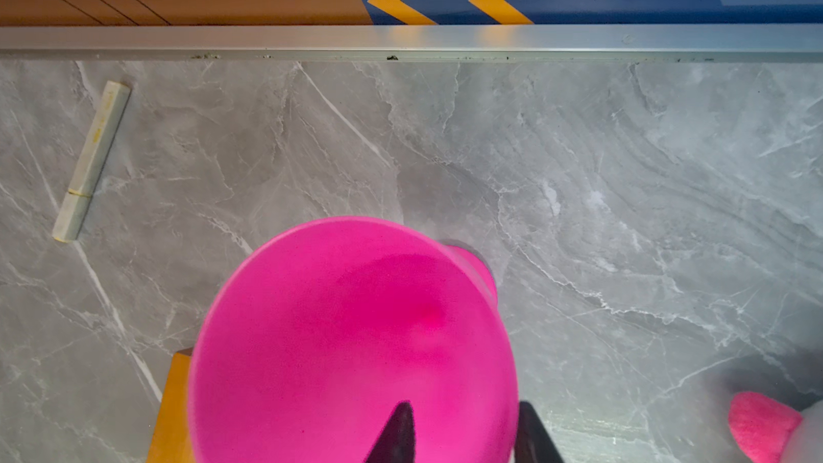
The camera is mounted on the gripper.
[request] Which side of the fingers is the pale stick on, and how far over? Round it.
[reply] 0.31m left.
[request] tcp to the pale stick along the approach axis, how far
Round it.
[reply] Approx. 0.22m.
